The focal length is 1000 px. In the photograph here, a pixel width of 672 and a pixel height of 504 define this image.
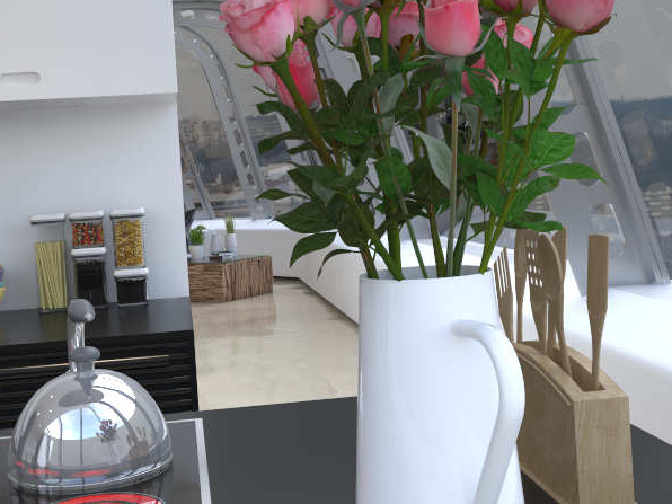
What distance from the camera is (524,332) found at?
4016 mm

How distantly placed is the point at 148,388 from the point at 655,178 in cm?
205

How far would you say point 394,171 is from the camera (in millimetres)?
846

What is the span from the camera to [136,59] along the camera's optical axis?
9.89 feet

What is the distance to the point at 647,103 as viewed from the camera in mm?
3504

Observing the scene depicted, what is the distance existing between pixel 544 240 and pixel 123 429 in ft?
1.94

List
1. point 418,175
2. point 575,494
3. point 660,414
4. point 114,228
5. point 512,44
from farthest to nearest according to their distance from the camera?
point 114,228 > point 660,414 > point 575,494 > point 418,175 > point 512,44

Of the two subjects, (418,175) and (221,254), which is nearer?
(418,175)

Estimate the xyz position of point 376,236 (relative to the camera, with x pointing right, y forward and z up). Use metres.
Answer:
(0.03, 0.83, 0.01)

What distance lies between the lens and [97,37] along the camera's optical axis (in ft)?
9.82

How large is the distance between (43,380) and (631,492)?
1830 mm

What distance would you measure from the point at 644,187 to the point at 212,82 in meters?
9.31

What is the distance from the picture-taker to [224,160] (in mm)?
13392

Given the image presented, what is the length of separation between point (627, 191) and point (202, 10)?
26.9 ft

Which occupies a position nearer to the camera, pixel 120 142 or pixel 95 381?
pixel 95 381

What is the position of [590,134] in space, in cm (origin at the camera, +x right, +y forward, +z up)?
(99, 391, 46)

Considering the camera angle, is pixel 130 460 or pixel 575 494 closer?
pixel 575 494

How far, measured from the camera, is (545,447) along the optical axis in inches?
46.6

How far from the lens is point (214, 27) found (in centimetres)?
1132

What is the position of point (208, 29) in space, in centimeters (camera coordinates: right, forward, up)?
(-157, 1214, 273)

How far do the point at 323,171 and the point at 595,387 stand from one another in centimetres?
49

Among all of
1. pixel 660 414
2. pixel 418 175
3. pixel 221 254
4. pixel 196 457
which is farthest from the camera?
pixel 221 254

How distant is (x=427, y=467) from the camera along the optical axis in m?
0.84
